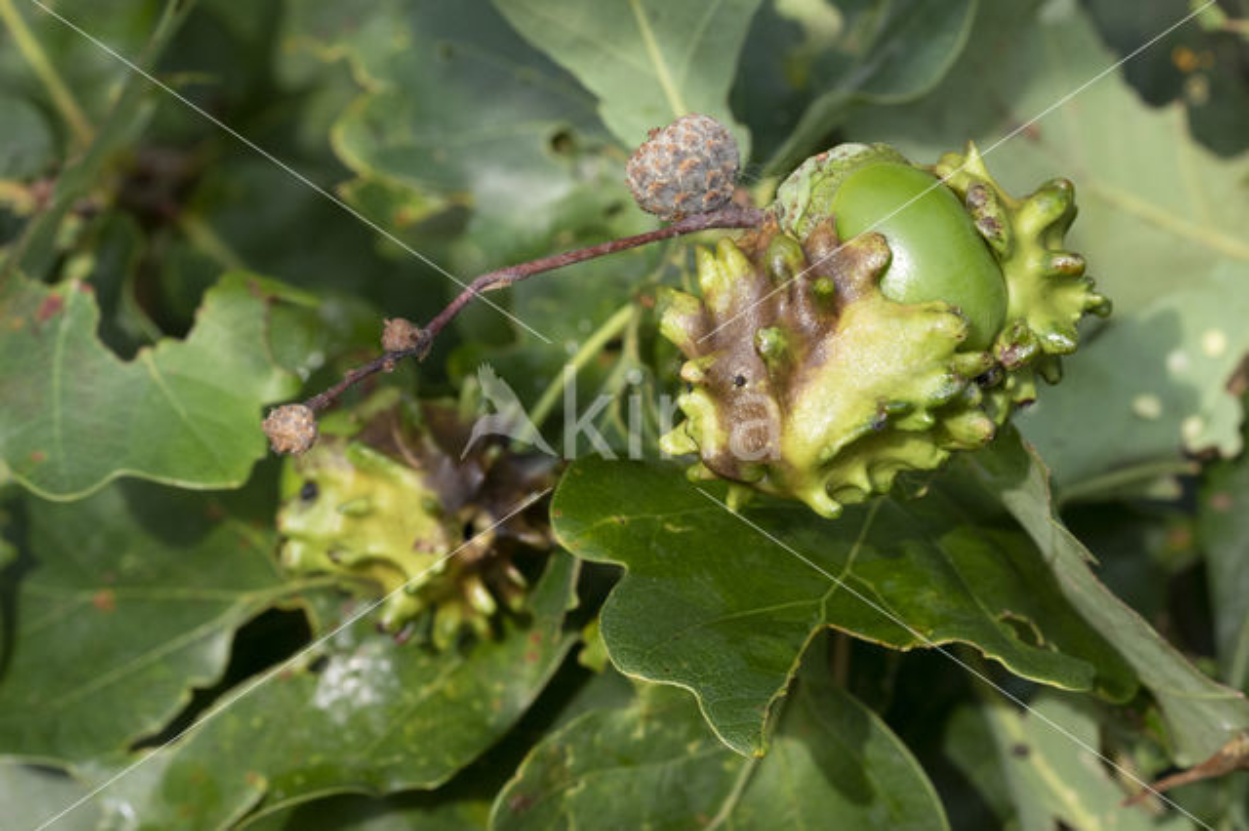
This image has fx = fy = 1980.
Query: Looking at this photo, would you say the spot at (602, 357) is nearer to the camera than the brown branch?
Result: No
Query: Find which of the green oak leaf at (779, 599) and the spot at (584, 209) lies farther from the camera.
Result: spot at (584, 209)
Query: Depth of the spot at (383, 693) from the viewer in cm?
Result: 17.8
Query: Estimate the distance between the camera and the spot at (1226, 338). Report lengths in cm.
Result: 19.5
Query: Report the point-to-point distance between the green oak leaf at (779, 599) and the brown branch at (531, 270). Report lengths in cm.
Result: 3.2
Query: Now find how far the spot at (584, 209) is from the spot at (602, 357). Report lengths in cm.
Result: 2.7
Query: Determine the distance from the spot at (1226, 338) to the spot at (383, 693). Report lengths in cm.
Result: 8.9
